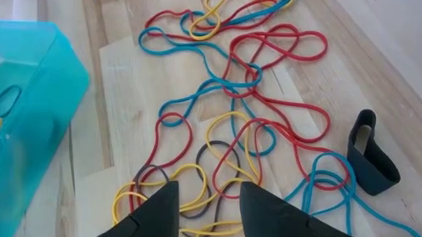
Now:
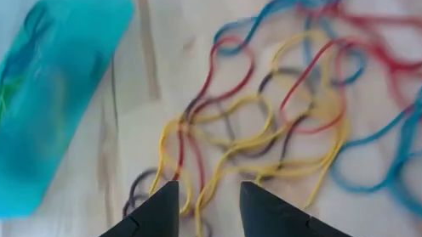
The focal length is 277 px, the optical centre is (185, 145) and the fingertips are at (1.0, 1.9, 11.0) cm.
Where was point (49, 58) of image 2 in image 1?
[12, 123]
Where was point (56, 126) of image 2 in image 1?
[16, 191]
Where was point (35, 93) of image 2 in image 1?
out of view
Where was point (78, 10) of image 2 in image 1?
[39, 77]
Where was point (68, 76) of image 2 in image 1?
[28, 140]
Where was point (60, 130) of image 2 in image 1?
[20, 195]
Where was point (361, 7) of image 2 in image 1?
[272, 93]
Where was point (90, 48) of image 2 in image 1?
[49, 114]
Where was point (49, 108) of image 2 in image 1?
[11, 173]
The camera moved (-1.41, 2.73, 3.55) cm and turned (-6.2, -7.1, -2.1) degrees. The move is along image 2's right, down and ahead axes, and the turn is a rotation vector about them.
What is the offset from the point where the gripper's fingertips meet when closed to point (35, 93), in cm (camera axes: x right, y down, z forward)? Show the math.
Same point in image 1: out of view, so can't triangulate
Depth by eye: about 20.6 cm
Right of the camera: about -11.3 cm
Down from the camera: about -4.0 cm
From the fingertips = (right, down, depth) - fingertips = (-11.3, -4.0, 20.6) - (1.0, 1.9, 11.0) = (-12.3, -5.9, 9.6) cm
If I closed now, would that point be between the fingertips? no
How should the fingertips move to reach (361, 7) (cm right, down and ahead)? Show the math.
Same point in image 1: (272, 93)
Lens distortion: small
With the camera's turn undone = (272, 93) rotated by (6.2, 7.1, 2.1) degrees = (317, 62)
Parallax in y = 62 - 7 = 55 px
Pixels from centre = 62 - 145 = -83 px
Depth = (focal length * move down - pixels from centre * move ahead) / parallax = (277 * 2.73 - (-83) * 3.55) / 55 = (756.21 - (-294.65)) / 55 = 1050.86 / 55 = 19.1 cm
Right of the camera: about 12.3 cm
Down from the camera: about -9.7 cm
From the fingertips = (right, down, depth) - fingertips = (12.3, -9.7, 19.1) - (1.0, 1.9, 11.0) = (11.3, -11.6, 8.1) cm
If I closed now, would that point be between the fingertips? no
